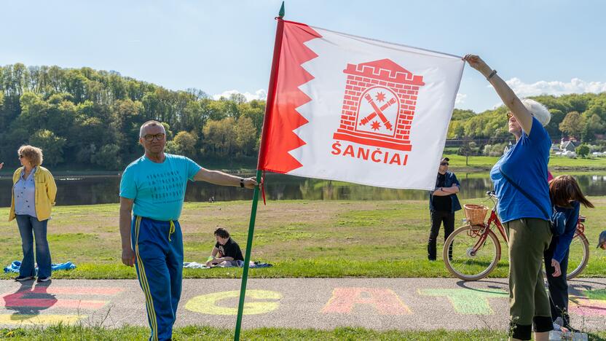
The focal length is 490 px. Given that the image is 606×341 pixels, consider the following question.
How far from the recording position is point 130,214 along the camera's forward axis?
4074mm

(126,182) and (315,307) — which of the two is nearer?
(126,182)

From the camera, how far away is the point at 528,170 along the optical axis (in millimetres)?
3742

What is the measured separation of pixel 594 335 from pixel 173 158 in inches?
167

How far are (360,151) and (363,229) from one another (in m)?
12.1

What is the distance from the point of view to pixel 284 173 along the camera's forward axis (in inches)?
171

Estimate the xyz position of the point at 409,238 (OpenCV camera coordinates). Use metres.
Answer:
(3.00, 1.92, 13.68)

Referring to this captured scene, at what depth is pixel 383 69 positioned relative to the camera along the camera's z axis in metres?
4.39

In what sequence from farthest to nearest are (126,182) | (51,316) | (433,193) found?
1. (433,193)
2. (51,316)
3. (126,182)

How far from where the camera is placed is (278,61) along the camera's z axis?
434 centimetres

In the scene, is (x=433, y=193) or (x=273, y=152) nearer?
(x=273, y=152)

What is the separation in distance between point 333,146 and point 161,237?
66.7 inches

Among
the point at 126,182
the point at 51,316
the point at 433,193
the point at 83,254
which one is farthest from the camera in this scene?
the point at 83,254

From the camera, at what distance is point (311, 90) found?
4426mm

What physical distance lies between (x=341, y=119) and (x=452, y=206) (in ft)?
16.2

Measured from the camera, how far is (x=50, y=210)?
723 centimetres

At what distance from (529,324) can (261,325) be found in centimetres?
252

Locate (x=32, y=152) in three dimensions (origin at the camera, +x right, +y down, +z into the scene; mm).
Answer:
(-3942, -260, 7086)

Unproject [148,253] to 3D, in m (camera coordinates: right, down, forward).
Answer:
(-1.27, 0.68, 4.02)

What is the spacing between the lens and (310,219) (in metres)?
19.5

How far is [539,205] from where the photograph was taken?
3.72m

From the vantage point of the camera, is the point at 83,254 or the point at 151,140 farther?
the point at 83,254

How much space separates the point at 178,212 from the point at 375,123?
6.29 ft
